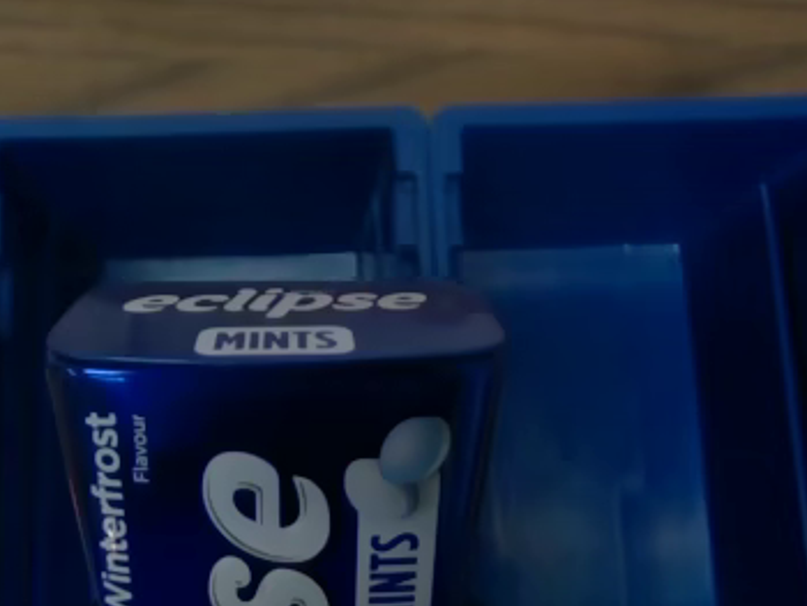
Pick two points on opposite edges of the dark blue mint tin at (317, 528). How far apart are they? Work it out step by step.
Physical size ≈ 3.4 cm
Opposite edges: (81, 528), (471, 528)
Size in the image = 471 - 81 = 390 px
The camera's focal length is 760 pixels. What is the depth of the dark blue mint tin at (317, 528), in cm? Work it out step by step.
Distance from the camera = focal length × physical size / size in the image = 760 × 3.4 / 390 = 6.6 cm
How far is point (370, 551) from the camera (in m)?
0.066
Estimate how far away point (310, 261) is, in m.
0.235
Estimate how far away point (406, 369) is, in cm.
6.1
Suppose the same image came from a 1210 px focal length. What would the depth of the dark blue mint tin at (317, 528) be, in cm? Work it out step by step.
Distance from the camera = focal length × physical size / size in the image = 1210 × 3.4 / 390 = 10.5 cm
